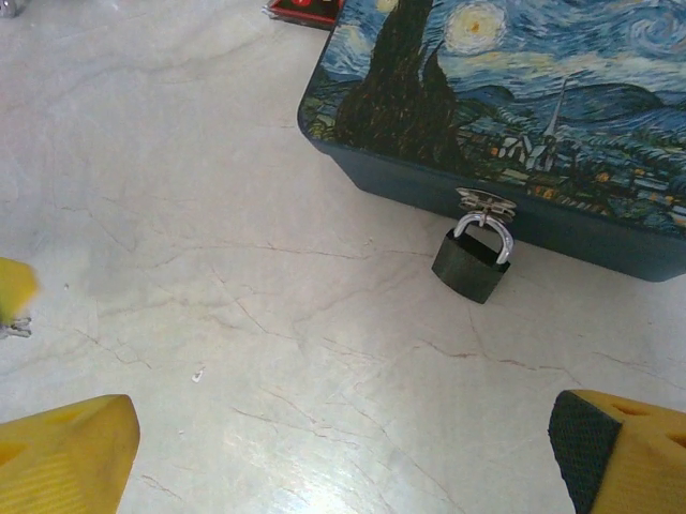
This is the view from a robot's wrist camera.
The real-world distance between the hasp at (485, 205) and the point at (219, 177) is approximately 18 cm.
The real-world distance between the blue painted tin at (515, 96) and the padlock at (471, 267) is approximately 7 cm.
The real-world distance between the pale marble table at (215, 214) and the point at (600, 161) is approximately 22 cm.
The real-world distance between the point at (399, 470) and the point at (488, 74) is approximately 19 cm.
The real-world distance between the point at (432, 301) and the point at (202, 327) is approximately 14 cm.
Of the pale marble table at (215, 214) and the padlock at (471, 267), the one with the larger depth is the pale marble table.
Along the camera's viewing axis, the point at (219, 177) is 28 cm out.
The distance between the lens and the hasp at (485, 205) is 17 cm.
